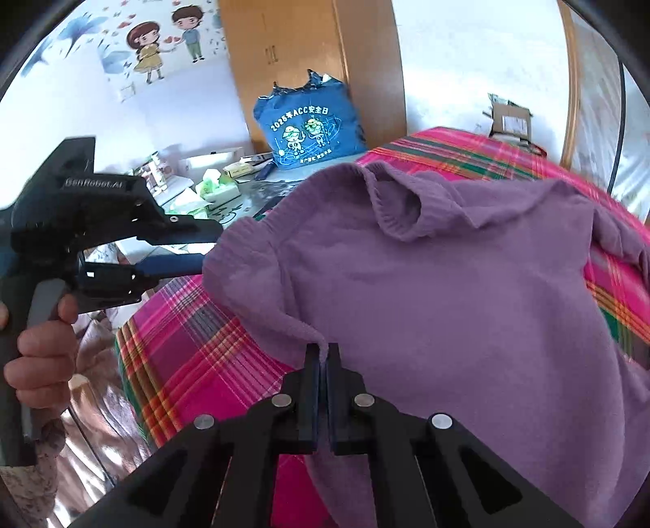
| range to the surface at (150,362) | 15.7 cm. |
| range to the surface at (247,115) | 125.7 cm. |
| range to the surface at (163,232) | 12.8 cm. |
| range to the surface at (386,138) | 114.5 cm. |
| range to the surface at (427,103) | 103.5 cm. |
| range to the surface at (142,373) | 15.0 cm. |
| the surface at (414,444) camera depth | 6.2 cm. |
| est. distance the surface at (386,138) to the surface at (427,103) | 35.5 cm. |
